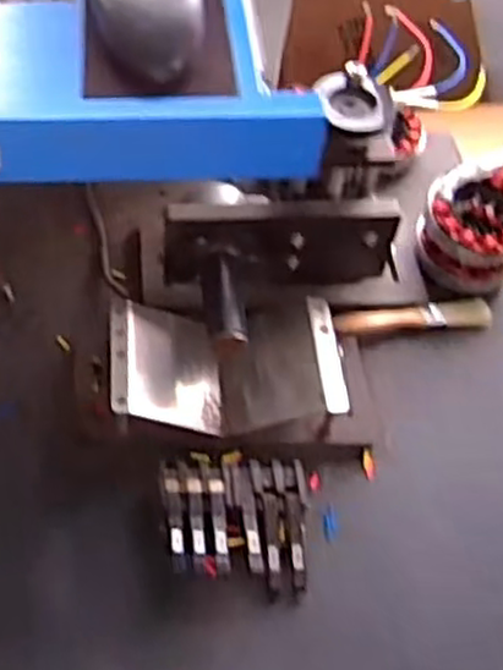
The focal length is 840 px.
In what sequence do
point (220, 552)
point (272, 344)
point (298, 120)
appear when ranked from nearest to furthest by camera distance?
1. point (298, 120)
2. point (220, 552)
3. point (272, 344)

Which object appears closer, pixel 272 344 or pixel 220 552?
pixel 220 552

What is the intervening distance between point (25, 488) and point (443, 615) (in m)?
0.318

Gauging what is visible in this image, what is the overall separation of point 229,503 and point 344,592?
0.103 meters

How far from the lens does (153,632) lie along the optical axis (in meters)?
0.630

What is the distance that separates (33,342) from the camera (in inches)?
29.46

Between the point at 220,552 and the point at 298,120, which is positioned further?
the point at 220,552

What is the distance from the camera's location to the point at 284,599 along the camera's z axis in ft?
2.191

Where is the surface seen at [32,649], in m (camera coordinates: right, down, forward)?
(-0.156, 0.215, 0.628)

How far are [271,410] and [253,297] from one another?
0.101m

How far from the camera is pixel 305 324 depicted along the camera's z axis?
0.723 meters

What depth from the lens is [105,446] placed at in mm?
689

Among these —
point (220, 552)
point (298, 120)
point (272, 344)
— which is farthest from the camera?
point (272, 344)

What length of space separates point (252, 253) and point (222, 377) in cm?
10.6

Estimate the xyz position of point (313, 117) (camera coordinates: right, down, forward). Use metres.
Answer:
(0.032, -0.112, 0.432)

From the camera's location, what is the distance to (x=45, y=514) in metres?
0.668

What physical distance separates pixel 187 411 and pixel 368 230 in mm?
211

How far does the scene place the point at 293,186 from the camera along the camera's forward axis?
72.3 centimetres

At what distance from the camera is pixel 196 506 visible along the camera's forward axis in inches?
26.10

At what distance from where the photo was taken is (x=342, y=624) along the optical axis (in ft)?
2.210

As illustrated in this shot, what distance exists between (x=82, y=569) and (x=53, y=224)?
1.086 ft

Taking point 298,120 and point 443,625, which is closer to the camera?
point 298,120

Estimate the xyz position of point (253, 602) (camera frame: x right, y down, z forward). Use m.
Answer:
(-0.004, 0.183, 0.659)
